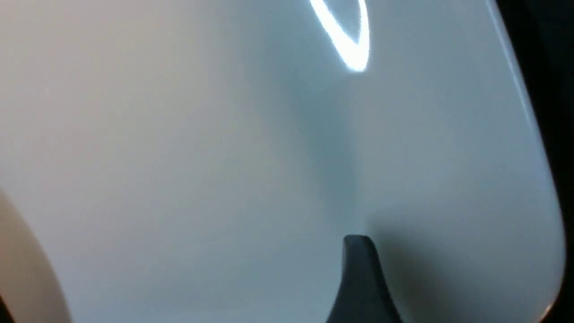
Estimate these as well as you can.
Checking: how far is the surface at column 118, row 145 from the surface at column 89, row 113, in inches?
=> 0.7 in
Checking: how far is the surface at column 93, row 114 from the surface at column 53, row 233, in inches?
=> 2.6 in
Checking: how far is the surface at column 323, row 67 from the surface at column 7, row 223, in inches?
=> 6.6 in
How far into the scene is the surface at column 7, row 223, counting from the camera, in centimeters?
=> 18.8 cm
